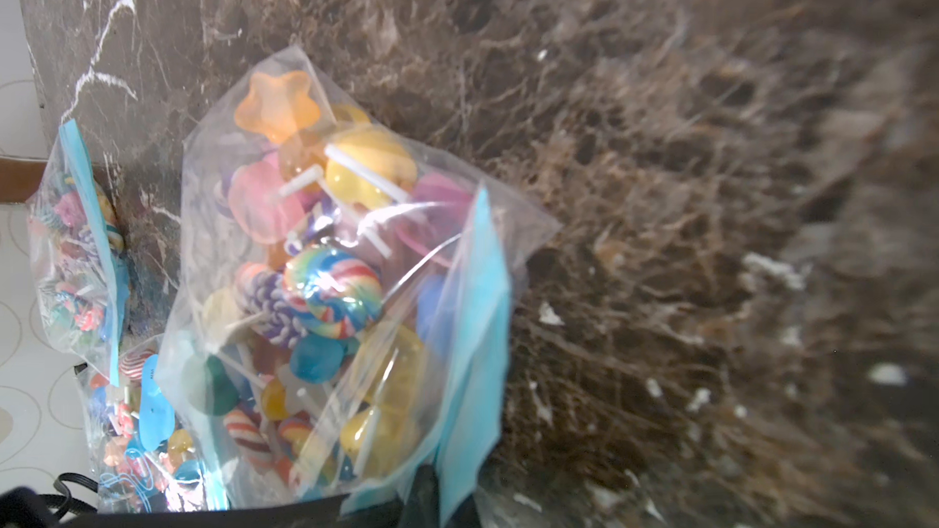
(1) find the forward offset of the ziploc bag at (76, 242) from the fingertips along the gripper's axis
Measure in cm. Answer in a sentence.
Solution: Along the tool axis, the ziploc bag at (76, 242) sits beyond the tool tip by 17.2 cm.
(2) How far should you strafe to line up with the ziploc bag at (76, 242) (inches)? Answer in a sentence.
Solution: Taken left-right from the claw, the ziploc bag at (76, 242) is located 10.4 in left.
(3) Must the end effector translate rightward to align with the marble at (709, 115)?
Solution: Yes.
